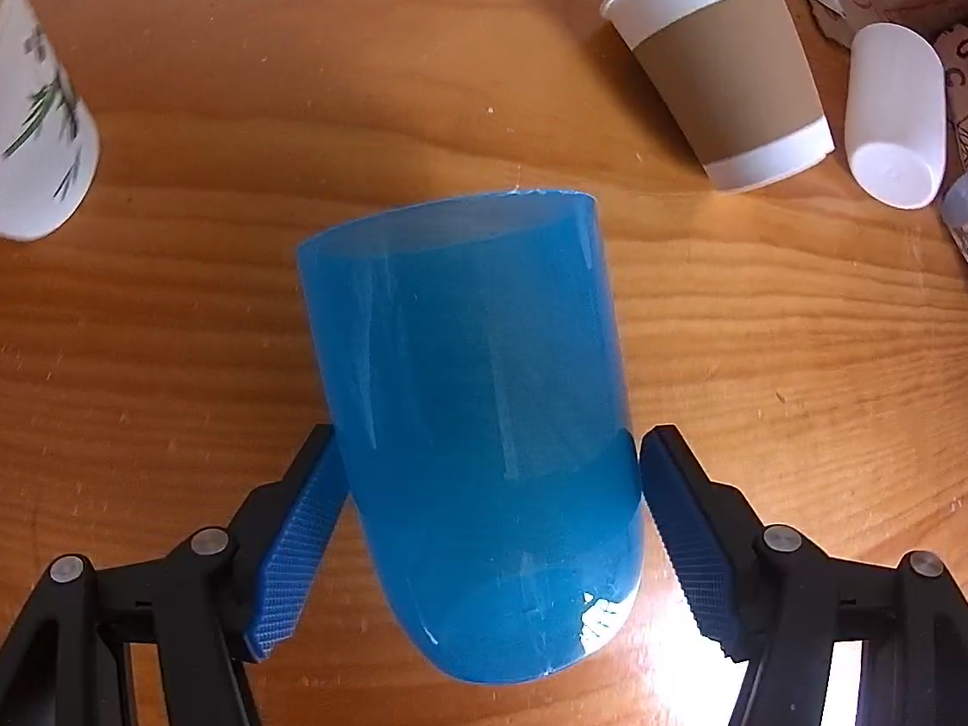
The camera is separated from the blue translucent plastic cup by 8.7 cm.
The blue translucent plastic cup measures 5.7 cm across.
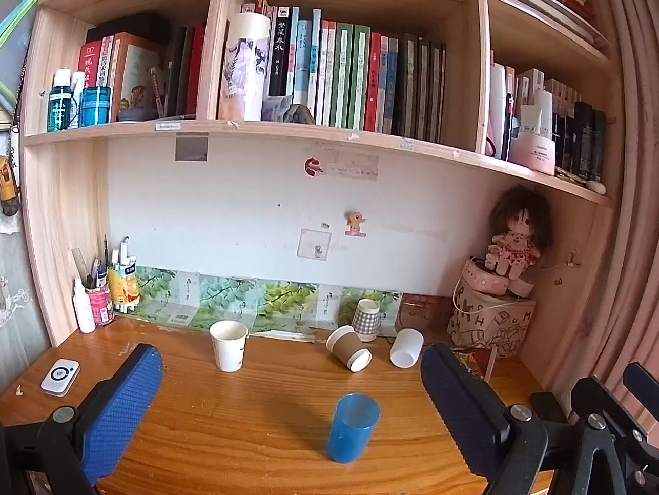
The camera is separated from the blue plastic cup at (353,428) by 35.8 cm.
